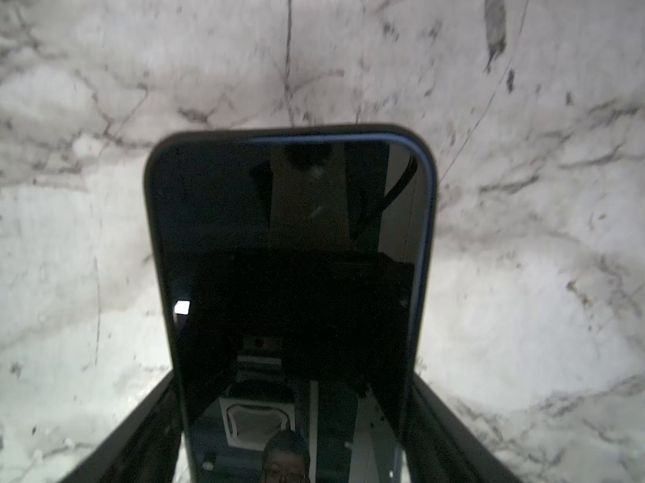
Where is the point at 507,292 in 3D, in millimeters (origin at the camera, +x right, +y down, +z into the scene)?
(97, 25, 155)

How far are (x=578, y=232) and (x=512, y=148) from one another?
2.19 inches

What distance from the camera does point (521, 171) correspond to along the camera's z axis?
145mm

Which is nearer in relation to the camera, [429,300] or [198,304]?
[198,304]

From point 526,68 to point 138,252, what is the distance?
20.5 cm

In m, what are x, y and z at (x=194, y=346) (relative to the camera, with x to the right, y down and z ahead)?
(-0.040, 0.031, 0.081)

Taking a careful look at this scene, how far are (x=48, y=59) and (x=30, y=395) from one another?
158 millimetres

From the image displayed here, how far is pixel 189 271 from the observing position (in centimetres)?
7.6

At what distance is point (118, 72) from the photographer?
4.40 inches

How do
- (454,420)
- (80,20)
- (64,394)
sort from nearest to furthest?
1. (454,420)
2. (80,20)
3. (64,394)

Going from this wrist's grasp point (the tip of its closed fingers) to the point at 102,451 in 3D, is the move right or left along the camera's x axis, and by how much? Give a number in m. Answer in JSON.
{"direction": "left", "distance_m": 0.038}

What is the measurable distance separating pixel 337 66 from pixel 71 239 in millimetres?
150

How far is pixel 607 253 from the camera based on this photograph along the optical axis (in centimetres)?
15.9

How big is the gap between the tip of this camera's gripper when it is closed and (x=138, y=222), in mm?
101

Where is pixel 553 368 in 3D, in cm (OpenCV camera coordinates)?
(12.6, 6.5, 16.6)

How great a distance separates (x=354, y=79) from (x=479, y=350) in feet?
0.486

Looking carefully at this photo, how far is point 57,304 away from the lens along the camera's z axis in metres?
0.124

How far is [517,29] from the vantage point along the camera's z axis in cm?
13.4

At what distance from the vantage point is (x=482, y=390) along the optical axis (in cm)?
16.3

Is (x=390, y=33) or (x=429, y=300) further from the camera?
(x=429, y=300)

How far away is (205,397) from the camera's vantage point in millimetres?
85

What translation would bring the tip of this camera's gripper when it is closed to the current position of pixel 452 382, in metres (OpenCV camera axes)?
(0.081, 0.025, 0.064)

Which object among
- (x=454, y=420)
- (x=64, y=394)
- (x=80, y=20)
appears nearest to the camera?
(x=454, y=420)

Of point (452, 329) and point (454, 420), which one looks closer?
point (454, 420)

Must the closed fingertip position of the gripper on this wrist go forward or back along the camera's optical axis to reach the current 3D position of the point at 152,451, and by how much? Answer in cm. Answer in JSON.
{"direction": "back", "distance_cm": 2.6}

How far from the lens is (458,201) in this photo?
0.143m
